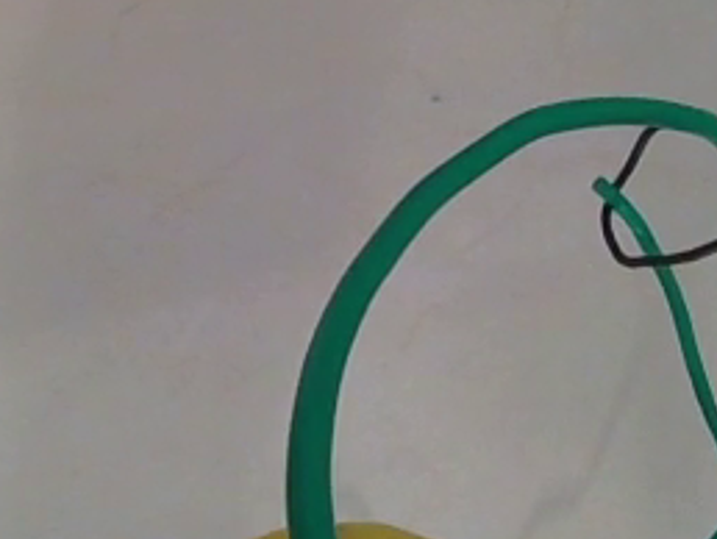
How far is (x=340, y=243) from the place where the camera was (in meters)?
0.391

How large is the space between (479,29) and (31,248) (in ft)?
0.641

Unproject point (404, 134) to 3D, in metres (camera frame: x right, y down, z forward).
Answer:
(0.017, -0.051, 0.411)

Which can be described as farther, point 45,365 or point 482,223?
point 482,223

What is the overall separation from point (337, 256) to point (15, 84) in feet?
0.426

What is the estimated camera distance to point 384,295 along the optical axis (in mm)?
388

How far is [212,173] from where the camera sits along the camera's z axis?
387 mm

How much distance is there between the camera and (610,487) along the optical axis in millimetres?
386

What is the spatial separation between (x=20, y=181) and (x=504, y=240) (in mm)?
174

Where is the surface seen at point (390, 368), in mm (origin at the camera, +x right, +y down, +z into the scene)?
(11, 33, 380)

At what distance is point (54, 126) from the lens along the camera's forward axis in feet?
1.240

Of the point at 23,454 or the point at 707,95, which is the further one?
the point at 707,95

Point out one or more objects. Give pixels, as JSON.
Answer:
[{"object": "green cable", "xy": [326, 365]}]

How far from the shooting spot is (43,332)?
1.164 feet

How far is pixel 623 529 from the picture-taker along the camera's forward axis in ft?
1.255

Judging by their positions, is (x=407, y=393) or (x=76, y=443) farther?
(x=407, y=393)

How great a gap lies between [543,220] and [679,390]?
3.07 inches

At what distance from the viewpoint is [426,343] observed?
0.387 m
